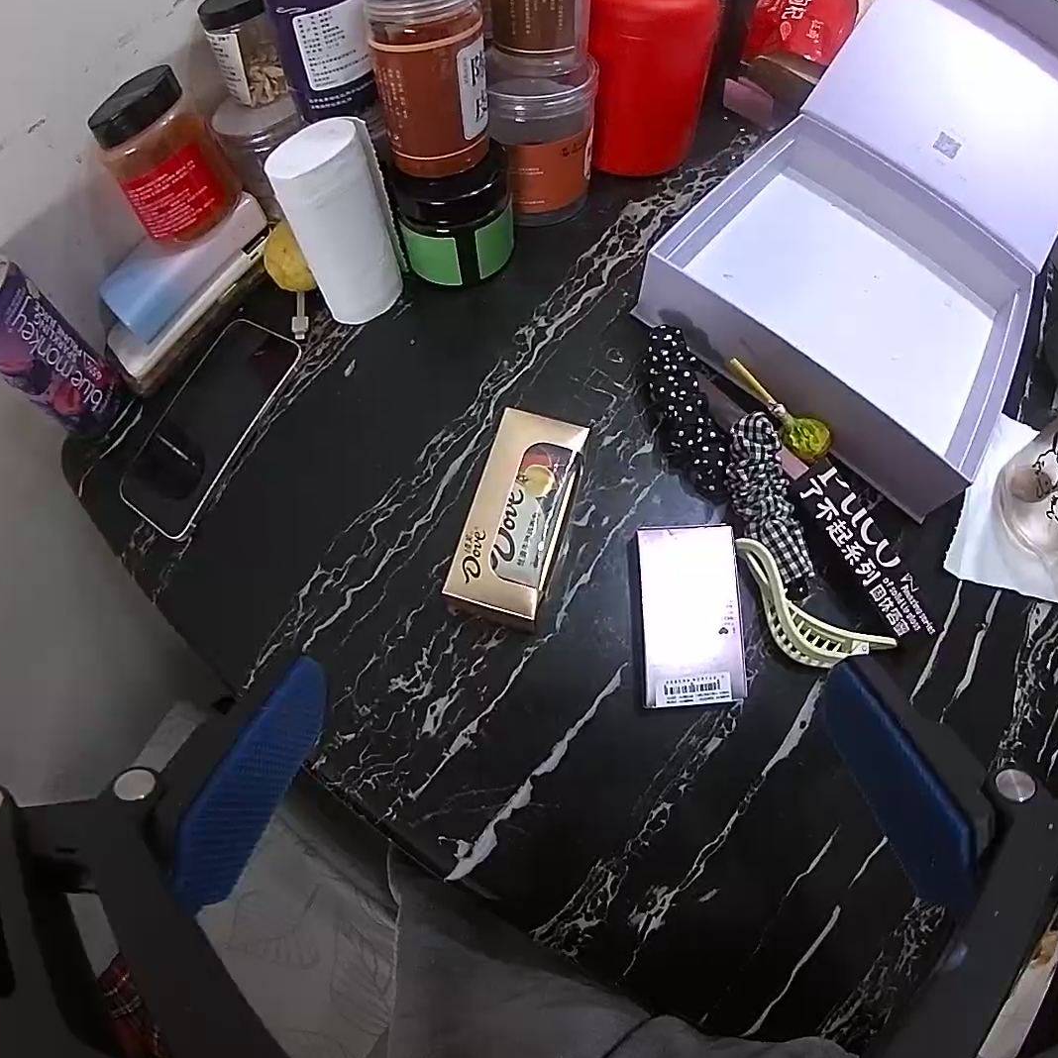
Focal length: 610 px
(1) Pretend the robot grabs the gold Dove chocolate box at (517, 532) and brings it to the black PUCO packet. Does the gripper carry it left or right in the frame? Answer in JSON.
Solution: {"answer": "right"}
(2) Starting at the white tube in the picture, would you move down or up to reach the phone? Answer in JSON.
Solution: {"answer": "down"}
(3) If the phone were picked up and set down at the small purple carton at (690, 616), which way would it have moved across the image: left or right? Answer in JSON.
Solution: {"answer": "right"}
